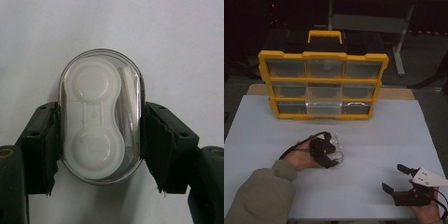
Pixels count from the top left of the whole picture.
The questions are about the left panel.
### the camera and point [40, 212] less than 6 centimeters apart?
nope

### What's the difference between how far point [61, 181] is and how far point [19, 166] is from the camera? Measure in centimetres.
5.3

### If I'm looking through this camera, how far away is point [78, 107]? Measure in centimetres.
8.0

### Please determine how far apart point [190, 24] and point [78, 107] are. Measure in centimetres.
10.2

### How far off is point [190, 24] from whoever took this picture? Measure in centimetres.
13.9

